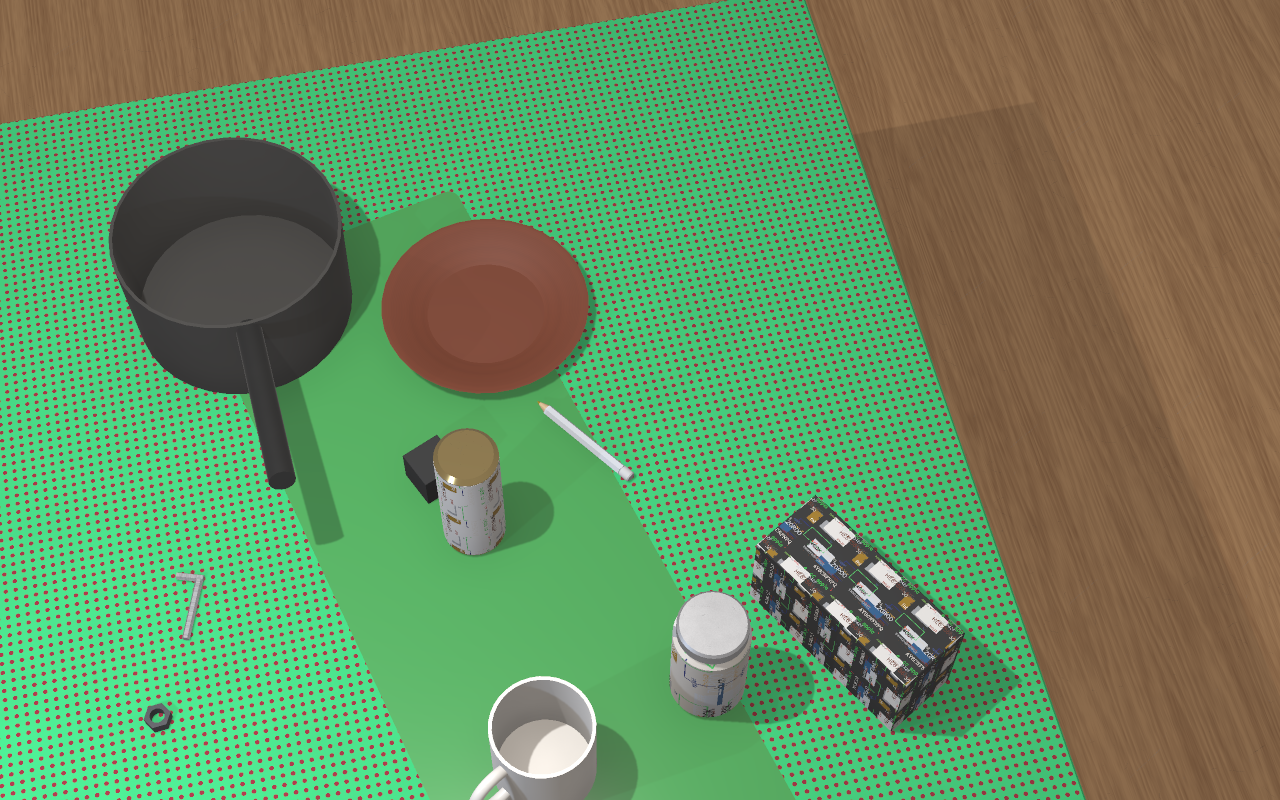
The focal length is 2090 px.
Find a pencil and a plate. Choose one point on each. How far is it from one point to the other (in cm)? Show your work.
Pencil: at (587, 441), depth ≈ 182.7 cm
Plate: at (485, 306), depth ≈ 190.1 cm
Offset in the image plane ≈ 15.4 cm
Depth offset = 190.1 - 182.7 = 7.4 cm
Distance = √(offset in the image plane² + depth offset²) = √(15.4² + 7.4²) = 17.1 cm
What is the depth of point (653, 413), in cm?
185.3
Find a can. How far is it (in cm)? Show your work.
Location: (470, 491)
Edge pixels: (438, 496), (501, 487)
Apparent span = √((501 - 438)² + (496 - 487)²) = 64 px
Actual span ≈ 5.2 cm
Distance from the camera = focal length · actual span / apparent span = 2090 · 5.2 / 64 = 169.8 cm
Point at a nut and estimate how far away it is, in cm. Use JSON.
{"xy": [155, 711], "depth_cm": 170.0}
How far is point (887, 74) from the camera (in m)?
3.150
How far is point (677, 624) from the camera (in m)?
1.618
